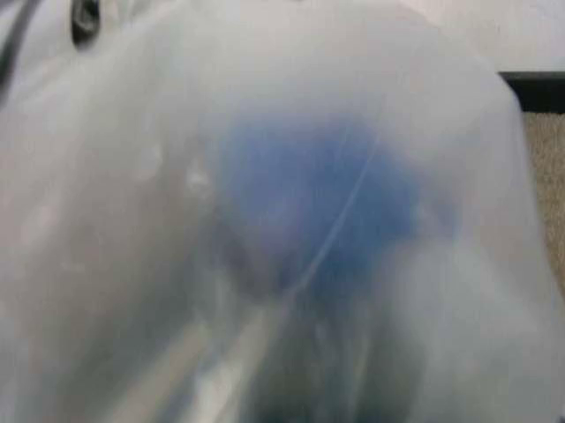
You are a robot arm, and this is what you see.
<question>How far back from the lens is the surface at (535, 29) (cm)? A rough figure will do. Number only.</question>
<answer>36</answer>
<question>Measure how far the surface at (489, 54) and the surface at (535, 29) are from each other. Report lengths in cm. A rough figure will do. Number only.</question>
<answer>5</answer>
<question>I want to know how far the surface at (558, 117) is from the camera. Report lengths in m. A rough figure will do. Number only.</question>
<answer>0.43</answer>
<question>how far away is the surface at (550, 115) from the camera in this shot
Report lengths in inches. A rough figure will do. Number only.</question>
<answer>17</answer>
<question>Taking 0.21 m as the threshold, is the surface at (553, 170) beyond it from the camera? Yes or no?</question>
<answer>yes</answer>
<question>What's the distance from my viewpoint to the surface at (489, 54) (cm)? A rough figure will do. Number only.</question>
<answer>39</answer>
